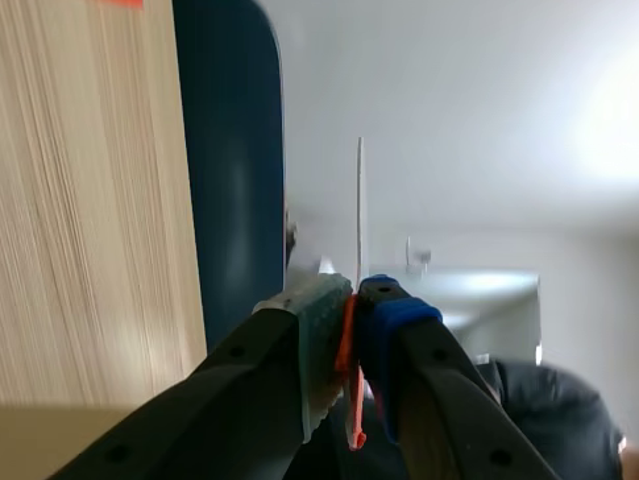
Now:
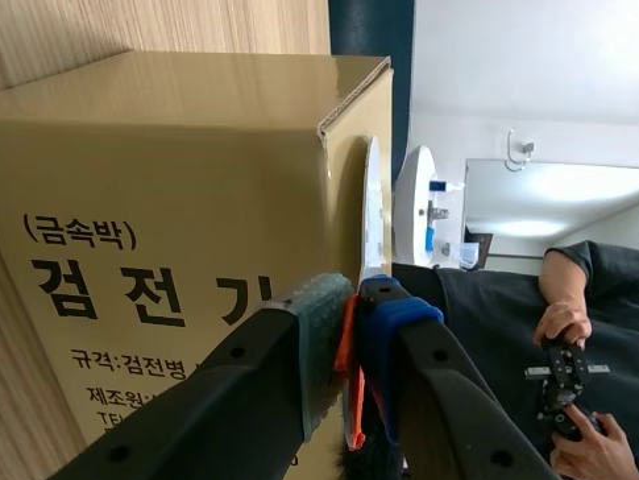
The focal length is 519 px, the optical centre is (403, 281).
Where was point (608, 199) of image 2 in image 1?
[502, 301]
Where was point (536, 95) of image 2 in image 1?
[430, 209]
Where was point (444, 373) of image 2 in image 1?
on the gripper
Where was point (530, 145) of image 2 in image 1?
[427, 254]
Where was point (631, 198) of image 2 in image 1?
[524, 299]
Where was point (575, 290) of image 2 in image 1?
hidden
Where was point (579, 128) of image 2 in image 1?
[471, 237]
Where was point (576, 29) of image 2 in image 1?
[460, 157]
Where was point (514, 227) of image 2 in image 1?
hidden
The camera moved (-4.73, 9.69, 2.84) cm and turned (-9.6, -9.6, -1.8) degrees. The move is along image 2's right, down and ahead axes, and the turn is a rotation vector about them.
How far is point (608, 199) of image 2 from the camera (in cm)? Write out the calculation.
In image 1: (502, 301)
Lens distortion: small
With the camera's turn undone = (502, 301) rotated by (9.6, 9.6, 1.8) degrees = (598, 217)
Parallax in y = 217 - 199 = 18 px
Pixels from centre = 217 - 281 = -64 px
Depth = (focal length · move down - pixels from centre · move ahead) / parallax = (519 · 9.69 - (-64) · 2.84) / 18 = (5029.11 - (-181.76)) / 18 = 5210.87 / 18 = 289.5 cm
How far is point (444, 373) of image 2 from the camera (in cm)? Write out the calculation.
In image 1: it moves with the camera, so can't triangulate
Depth by eye ≈ 8.4 cm
